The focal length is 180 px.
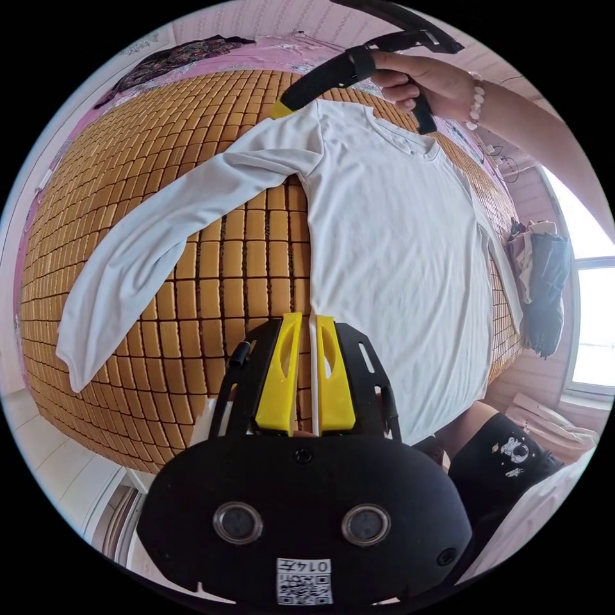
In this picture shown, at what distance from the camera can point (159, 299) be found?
16.7cm

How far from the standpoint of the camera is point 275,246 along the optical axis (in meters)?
0.204

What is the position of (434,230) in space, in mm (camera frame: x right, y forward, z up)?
(249, 288, 165)

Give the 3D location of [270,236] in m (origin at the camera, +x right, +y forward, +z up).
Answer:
(-0.047, 0.203, 0.092)

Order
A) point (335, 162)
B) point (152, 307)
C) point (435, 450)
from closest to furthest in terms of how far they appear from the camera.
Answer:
point (152, 307) → point (335, 162) → point (435, 450)

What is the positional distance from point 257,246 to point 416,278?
24.8 centimetres

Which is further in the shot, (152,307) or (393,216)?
(393,216)

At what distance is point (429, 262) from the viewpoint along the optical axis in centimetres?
27.6

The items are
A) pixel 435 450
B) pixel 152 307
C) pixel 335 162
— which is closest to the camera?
pixel 152 307

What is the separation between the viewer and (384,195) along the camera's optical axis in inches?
9.91

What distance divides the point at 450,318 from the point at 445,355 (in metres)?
0.074

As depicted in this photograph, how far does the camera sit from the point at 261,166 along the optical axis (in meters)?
0.184

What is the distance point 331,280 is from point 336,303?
0.097 feet

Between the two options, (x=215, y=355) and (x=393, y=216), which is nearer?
(x=215, y=355)

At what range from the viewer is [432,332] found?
0.276m

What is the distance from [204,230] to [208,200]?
3.8 centimetres

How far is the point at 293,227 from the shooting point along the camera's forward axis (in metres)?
0.210

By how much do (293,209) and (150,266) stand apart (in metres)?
0.189

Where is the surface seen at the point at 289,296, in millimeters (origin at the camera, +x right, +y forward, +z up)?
(-24, 209, 19)

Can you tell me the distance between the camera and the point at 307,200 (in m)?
0.214

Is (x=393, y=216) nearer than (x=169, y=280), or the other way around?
(x=169, y=280)

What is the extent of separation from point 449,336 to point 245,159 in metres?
0.452

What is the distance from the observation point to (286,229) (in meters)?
0.208
